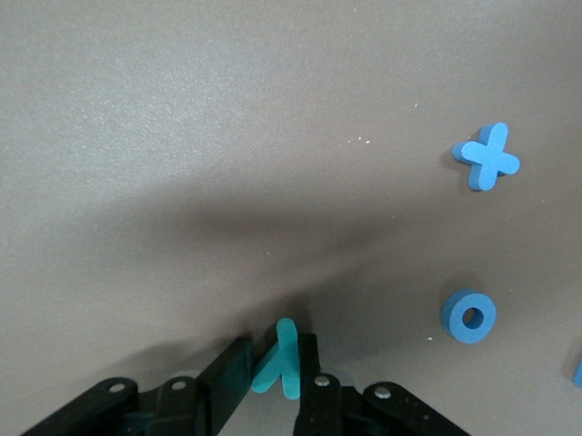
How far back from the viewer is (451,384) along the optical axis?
0.570ft

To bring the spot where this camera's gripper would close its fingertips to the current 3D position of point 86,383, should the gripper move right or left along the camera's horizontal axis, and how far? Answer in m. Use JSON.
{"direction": "left", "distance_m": 0.073}

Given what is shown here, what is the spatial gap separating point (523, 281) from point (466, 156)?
0.07 m

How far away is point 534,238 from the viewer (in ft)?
0.56

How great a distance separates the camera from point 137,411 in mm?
103

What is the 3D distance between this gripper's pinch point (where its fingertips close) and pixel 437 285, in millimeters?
85

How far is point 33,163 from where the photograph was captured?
128 mm

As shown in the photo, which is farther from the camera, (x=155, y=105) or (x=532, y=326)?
(x=532, y=326)

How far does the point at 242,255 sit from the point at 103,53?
0.09 metres

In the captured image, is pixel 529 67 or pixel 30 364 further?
pixel 529 67

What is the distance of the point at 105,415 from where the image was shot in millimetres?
99

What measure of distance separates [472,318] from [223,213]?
5.06 inches

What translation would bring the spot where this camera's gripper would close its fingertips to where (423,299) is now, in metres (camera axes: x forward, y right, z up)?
(0.000, 0.071, 0.026)

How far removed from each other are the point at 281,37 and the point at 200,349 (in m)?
0.13

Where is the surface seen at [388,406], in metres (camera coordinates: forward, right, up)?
(0.102, 0.028, -0.054)

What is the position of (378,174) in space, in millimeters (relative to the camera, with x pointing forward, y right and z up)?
(153, 37, 20)

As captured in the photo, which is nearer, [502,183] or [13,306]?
[13,306]

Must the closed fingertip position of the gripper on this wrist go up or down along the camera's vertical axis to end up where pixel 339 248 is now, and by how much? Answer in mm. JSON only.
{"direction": "up", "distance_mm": 51}

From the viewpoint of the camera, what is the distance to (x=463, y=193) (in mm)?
162

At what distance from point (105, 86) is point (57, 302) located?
8.4 cm

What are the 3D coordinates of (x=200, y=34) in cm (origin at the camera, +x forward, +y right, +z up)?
(13.3, -3.5, 7.1)

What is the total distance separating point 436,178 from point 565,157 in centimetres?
7.0

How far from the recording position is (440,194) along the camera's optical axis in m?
0.16

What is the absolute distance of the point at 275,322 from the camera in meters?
0.15

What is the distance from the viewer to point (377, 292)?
160 millimetres
